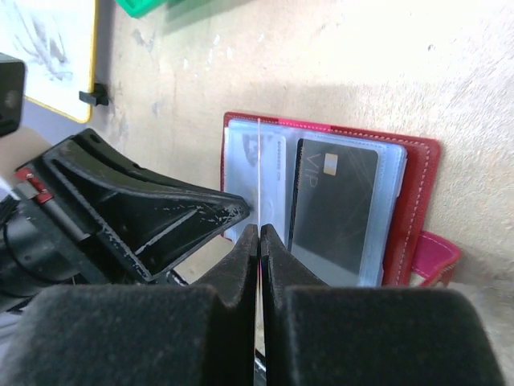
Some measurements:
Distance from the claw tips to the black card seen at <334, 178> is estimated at 5 cm.
